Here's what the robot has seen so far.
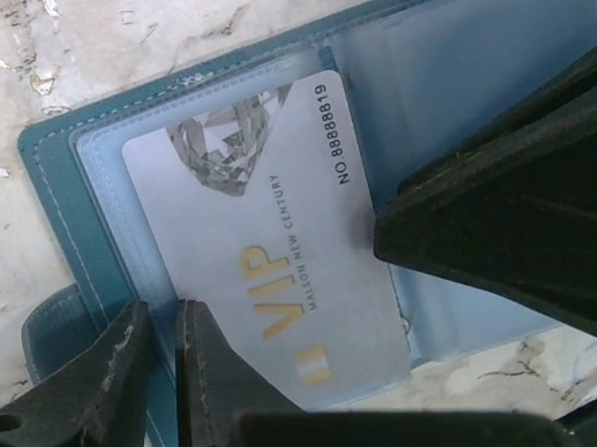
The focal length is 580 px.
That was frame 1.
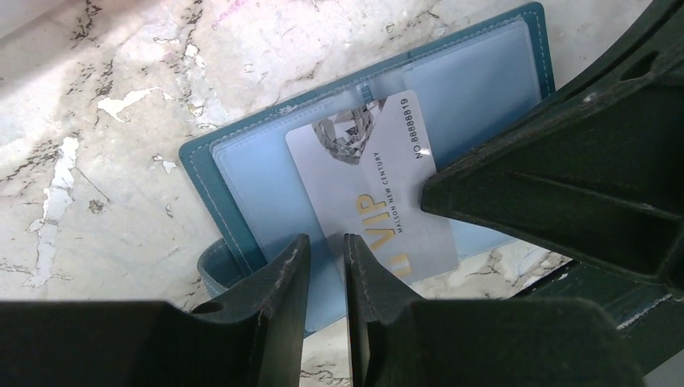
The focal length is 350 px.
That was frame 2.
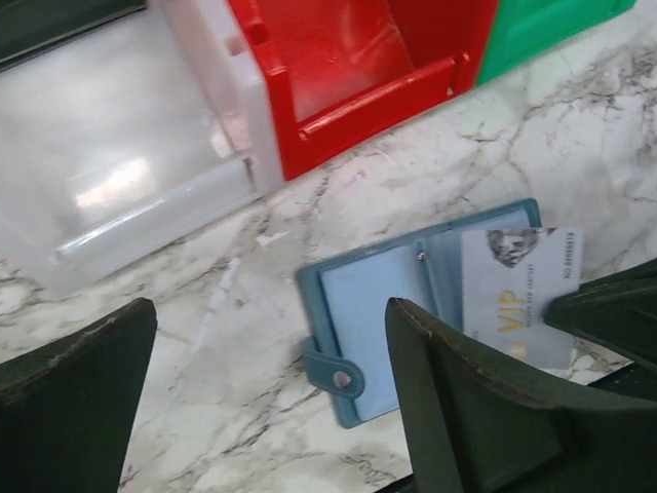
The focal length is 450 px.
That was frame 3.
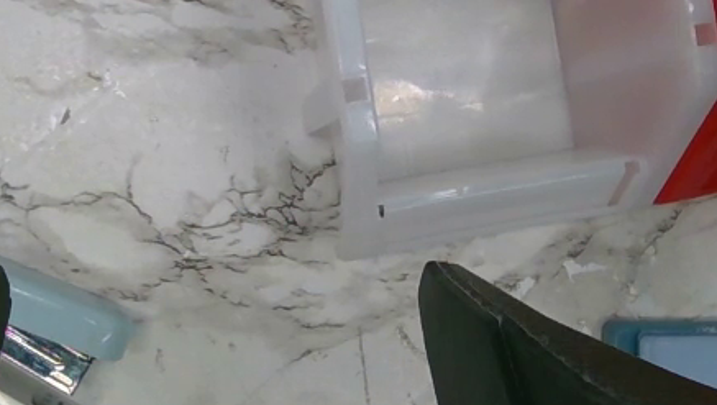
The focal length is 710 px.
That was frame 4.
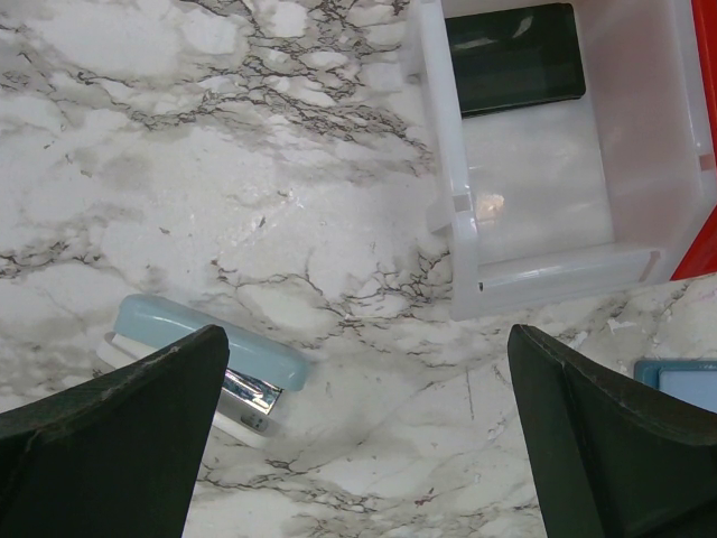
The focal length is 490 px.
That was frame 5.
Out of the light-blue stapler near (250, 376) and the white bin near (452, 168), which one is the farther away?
the light-blue stapler
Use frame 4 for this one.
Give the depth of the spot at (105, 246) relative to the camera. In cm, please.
27.2 centimeters
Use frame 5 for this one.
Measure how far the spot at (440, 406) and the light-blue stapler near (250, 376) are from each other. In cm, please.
11.1 centimeters
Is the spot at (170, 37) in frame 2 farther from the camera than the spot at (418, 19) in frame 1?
no
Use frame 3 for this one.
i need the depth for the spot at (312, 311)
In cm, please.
25.9 centimeters
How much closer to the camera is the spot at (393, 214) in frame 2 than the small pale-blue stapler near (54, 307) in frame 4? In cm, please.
8.9 centimeters
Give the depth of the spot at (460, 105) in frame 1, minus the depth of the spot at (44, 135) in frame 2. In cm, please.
3.6 centimeters
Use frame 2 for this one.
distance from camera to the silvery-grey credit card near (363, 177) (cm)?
14.6 centimeters
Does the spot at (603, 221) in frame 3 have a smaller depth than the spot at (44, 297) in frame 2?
no
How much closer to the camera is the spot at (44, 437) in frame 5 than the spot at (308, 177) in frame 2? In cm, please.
7.0 centimeters
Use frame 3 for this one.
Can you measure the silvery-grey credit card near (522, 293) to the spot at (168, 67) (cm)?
22.0 centimeters
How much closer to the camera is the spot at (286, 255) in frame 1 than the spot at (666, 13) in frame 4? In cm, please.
8.6 centimeters
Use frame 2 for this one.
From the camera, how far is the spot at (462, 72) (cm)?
14.4 centimeters
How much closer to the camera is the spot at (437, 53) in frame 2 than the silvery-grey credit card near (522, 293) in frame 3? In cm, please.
9.6 centimeters
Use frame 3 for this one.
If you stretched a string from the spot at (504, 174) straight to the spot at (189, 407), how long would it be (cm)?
24.3 centimeters
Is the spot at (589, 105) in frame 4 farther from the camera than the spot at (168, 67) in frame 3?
yes
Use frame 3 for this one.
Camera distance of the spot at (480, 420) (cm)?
8.1 centimeters
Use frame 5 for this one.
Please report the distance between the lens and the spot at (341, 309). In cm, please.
28.3 centimeters
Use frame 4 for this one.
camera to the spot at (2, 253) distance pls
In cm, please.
26.3 centimeters
